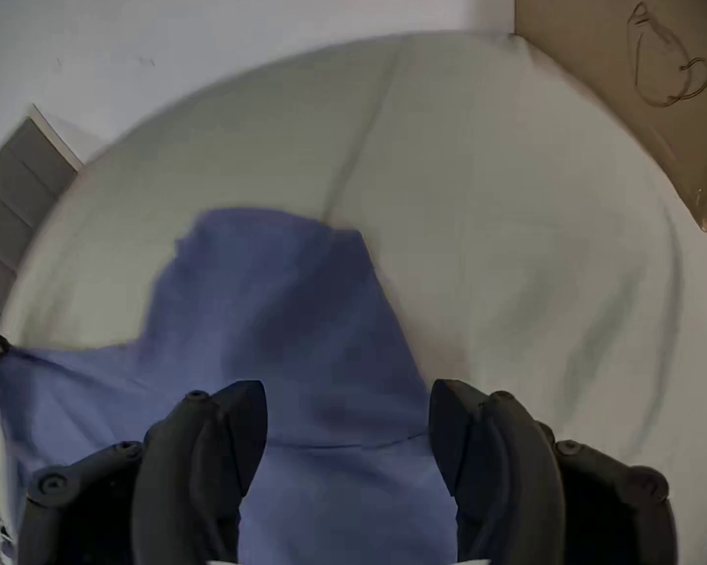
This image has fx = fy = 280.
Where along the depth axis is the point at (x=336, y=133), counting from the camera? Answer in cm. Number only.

24.2

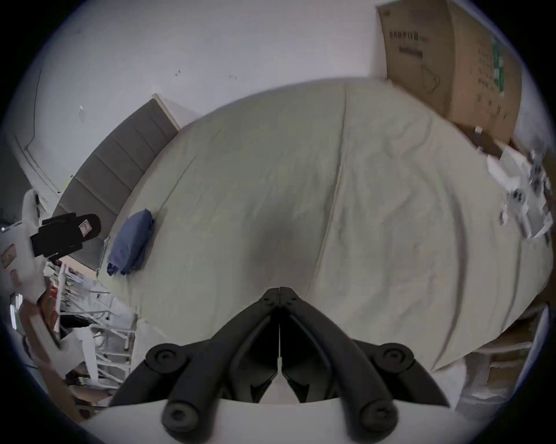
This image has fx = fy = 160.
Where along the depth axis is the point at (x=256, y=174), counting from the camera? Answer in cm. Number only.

35.0

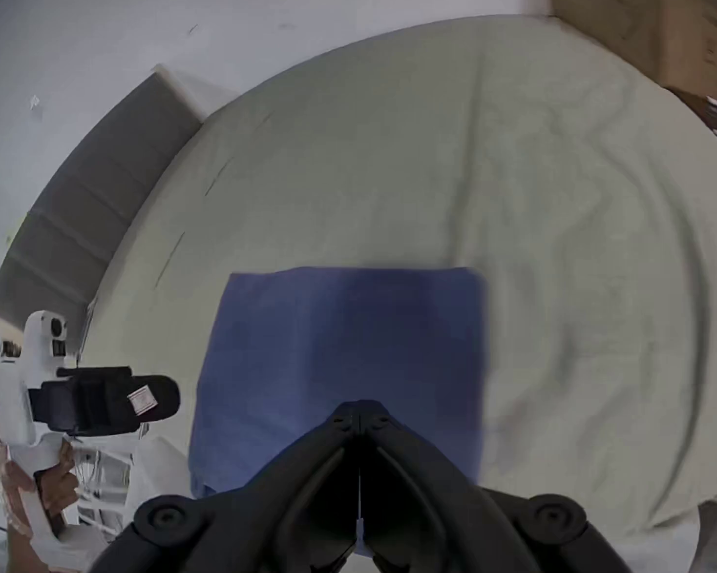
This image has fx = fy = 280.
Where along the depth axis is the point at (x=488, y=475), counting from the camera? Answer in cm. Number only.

13.8

